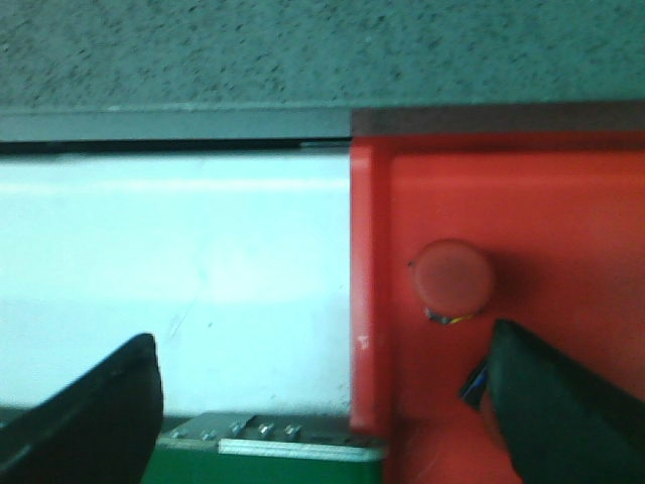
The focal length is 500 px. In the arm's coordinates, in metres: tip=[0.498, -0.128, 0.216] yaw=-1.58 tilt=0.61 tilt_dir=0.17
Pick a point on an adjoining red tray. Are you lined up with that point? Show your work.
Adjoining red tray: at (551, 204)
Where the gripper would land, going straight down: (367, 359)
Error right in the picture ≈ 0.113 m
Error up in the picture ≈ 0.089 m
Picture right, in the arm's axes = (cos(yaw), sin(yaw)) = (cos(-1.58), sin(-1.58)) = (-0.009, -1.000)
Picture up, in the arm's axes = (-sin(yaw), cos(yaw)) = (1.000, -0.009)
Move = error right × picture right + error up × picture up = 0.113 × (-0.009, -1.000) + 0.089 × (1.000, -0.009) = (0.088, -0.114) m
Goal = tip + move = (0.498, -0.128) + (0.088, -0.114) = (0.586, -0.242) m
Length of the move = √(0.088² + (-0.114)²) = 0.144 m
Lined up (within 0.02 m)? 0.144 ≥ 0.02, so no
